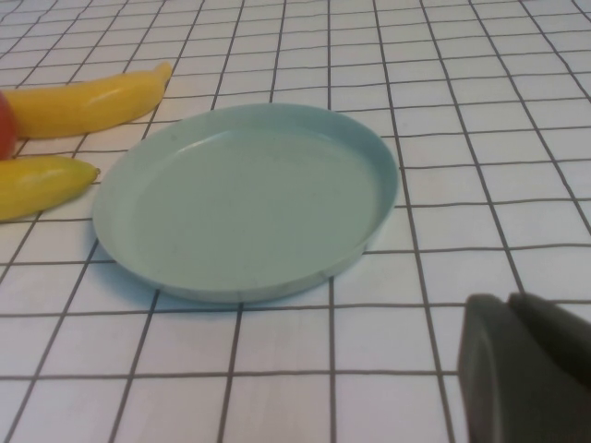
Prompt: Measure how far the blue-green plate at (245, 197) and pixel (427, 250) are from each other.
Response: 125 millimetres or so.

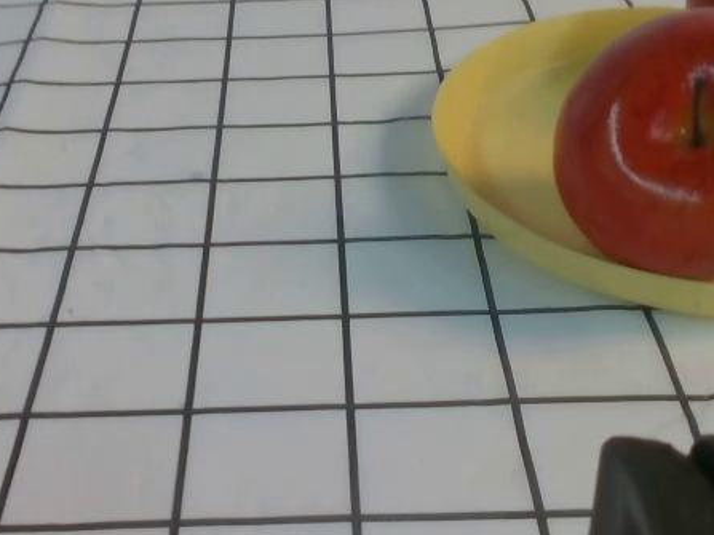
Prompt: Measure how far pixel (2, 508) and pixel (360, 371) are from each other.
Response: 107 millimetres or so.

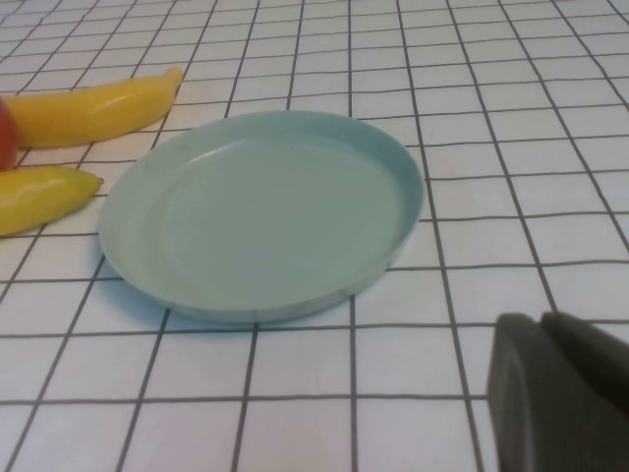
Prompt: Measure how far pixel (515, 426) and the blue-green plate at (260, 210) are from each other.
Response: 321 millimetres or so.

